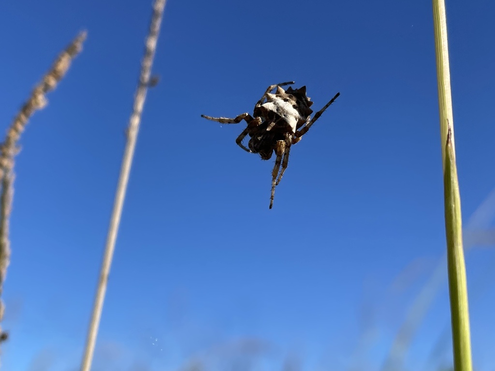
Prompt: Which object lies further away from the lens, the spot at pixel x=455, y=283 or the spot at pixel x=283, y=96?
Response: spot at pixel x=283, y=96

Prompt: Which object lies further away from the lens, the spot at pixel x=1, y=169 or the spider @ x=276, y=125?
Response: spider @ x=276, y=125

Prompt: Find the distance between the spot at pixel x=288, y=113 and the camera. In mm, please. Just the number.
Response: 105

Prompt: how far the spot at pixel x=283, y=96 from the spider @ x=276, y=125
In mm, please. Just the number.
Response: 5

